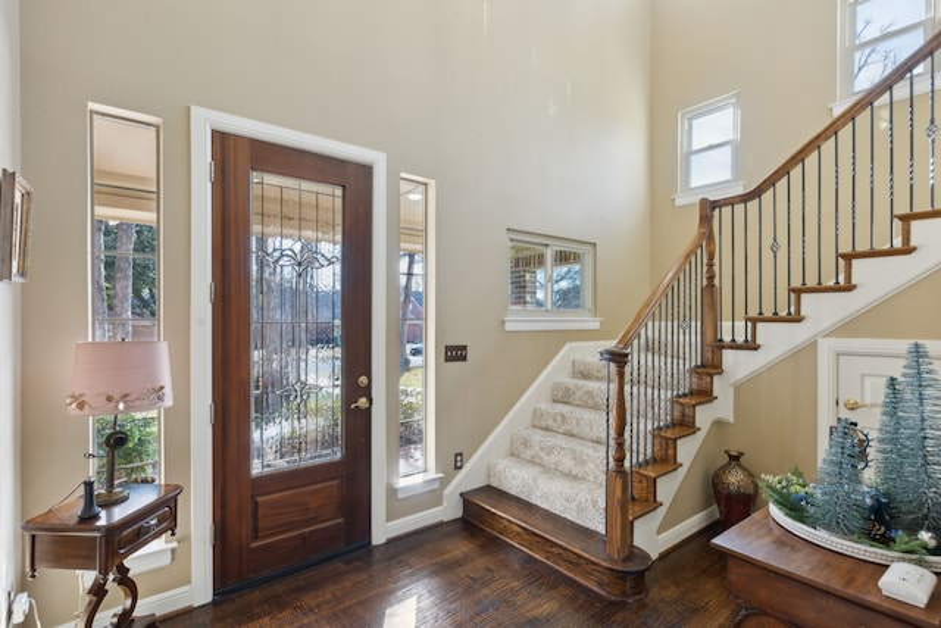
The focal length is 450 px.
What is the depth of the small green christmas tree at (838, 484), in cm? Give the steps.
Opposite edges: (848, 419), (834, 534)
Physical span ≈ 35.6 cm
Span in the image = √((848 − 834)² + (534 − 419)²) = 116 px
Depth = focal length × physical span / span in the image = 450 × 35.6 / 116 = 138.1 cm
